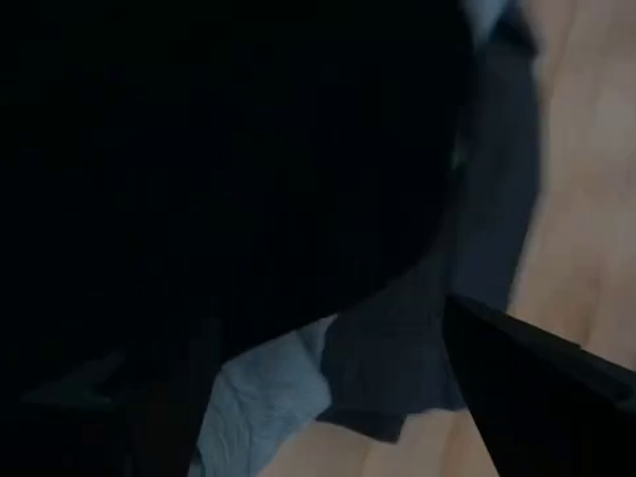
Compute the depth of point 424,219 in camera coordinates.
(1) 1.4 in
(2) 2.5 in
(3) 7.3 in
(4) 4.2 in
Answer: 3
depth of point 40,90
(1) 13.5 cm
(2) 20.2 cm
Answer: 1
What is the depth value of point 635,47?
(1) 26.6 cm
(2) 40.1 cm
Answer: 2
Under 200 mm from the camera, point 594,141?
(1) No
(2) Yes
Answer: 1
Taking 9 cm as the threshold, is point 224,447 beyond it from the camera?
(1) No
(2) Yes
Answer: 2
